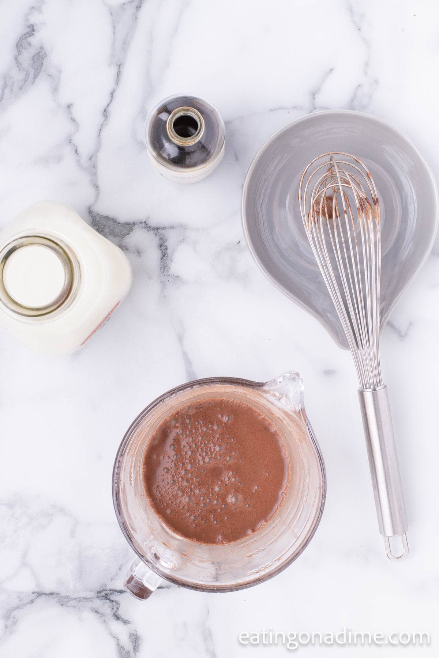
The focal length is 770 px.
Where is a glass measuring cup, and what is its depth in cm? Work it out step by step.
Location: (241, 551)
Edges: (132, 593), (302, 384)
Size in pixels = √((302 − 132)² + (593 − 384)²) = 269 px
True size ≈ 16.3 cm
Distance from the camera = focal length × true size / size in pixels = 770 × 16.3 / 269 = 46.7 cm
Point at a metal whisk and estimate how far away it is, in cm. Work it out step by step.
Location: (358, 306)
Edges: (331, 155), (401, 556)
Size in pixels = √((401 − 331)² + (556 − 155)²) = 407 px
True size ≈ 25.8 cm
Distance from the camera = focal length × true size / size in pixels = 770 × 25.8 / 407 = 48.8 cm
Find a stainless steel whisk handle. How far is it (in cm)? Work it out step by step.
Location: (384, 467)
Edges: (372, 388), (397, 559)
Size in pixels = √((397 − 372)² + (559 − 388)²) = 173 px
True size ≈ 10.8 cm
Distance from the camera = focal length × true size / size in pixels = 770 × 10.8 / 173 = 48.1 cm
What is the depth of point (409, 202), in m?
0.493
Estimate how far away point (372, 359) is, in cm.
48.2
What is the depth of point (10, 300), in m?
0.426
